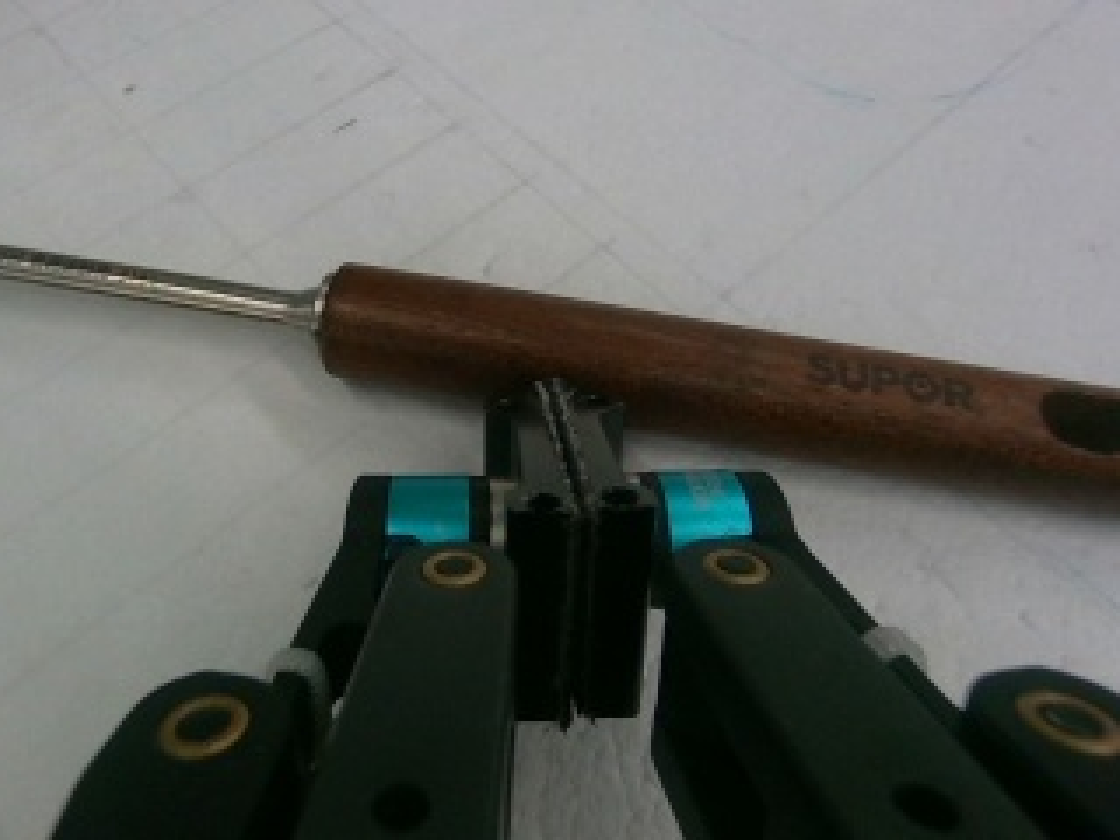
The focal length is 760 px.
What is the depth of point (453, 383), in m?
0.110
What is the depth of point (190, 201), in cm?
13.4
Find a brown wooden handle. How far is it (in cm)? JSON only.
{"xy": [848, 404], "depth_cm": 10.5}
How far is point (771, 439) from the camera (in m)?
0.108
